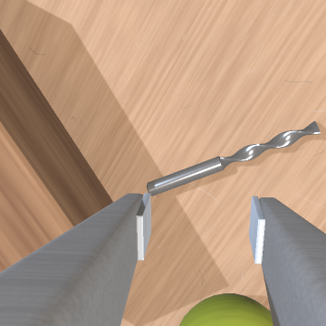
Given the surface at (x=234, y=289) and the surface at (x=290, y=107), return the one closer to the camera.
the surface at (x=290, y=107)
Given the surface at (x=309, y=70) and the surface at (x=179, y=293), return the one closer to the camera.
the surface at (x=309, y=70)
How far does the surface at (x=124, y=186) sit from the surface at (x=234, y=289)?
roughly 8.2 centimetres
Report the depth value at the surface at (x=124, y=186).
roughly 19.6 centimetres
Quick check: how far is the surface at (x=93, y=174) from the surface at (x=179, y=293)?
roughly 8.0 centimetres
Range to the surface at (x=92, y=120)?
roughly 18.8 centimetres
